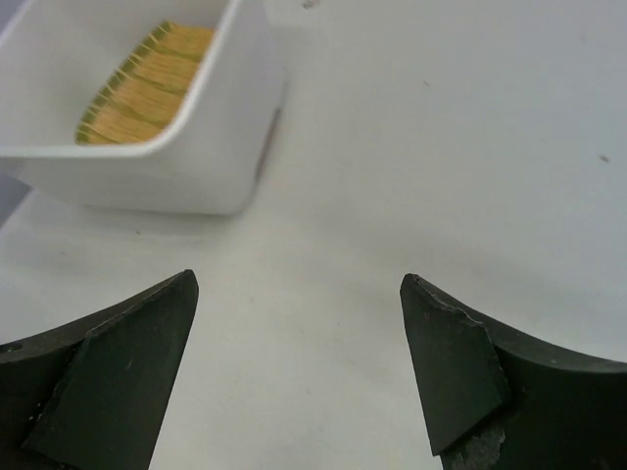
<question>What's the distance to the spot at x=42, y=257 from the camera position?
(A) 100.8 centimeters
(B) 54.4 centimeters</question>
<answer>B</answer>
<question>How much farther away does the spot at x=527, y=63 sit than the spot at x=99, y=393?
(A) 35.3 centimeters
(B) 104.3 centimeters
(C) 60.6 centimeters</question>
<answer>A</answer>
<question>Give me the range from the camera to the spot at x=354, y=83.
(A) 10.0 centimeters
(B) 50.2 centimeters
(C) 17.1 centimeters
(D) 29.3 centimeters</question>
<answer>B</answer>
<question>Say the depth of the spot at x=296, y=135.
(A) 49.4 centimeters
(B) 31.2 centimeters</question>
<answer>A</answer>
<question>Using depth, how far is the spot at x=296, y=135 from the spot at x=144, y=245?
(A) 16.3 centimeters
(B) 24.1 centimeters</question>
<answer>B</answer>
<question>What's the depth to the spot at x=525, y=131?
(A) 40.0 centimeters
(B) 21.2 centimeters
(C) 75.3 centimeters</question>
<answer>A</answer>
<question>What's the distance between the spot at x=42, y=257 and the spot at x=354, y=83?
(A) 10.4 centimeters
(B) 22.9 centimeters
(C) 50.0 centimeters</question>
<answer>C</answer>
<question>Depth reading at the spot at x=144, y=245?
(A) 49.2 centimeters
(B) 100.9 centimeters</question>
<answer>A</answer>
